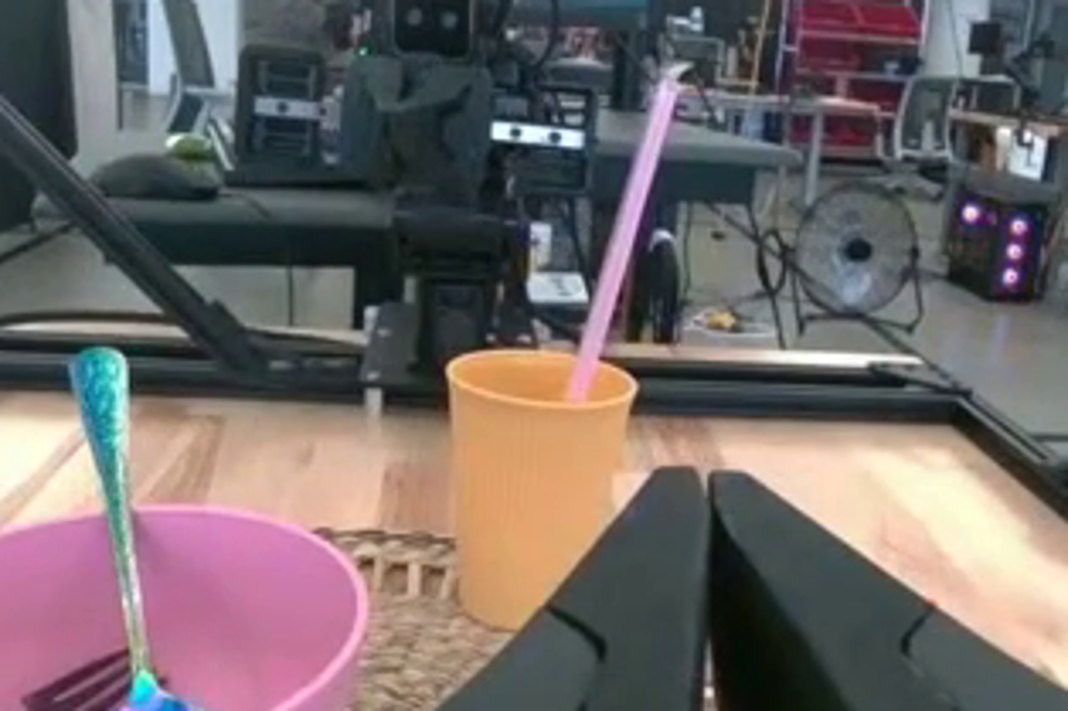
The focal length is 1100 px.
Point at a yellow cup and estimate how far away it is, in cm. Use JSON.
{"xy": [542, 443], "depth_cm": 43.9}
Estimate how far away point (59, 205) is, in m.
0.699
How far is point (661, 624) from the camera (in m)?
0.072
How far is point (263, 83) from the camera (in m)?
1.269
